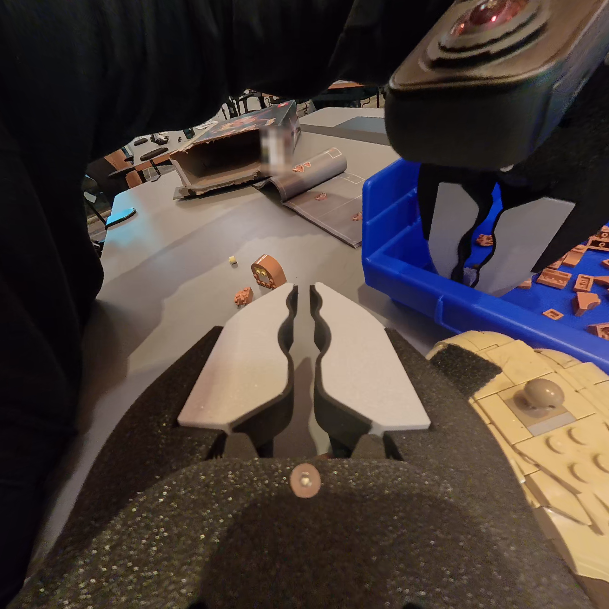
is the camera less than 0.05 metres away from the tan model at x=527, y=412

no

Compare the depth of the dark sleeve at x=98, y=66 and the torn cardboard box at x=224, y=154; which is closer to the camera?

the dark sleeve

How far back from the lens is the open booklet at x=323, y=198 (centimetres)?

approx. 39.1 centimetres

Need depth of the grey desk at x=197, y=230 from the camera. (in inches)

approx. 17.2 inches

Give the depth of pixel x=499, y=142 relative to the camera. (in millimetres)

approx. 62 millimetres

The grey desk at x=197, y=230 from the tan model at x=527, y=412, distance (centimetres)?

approx. 46.4 centimetres

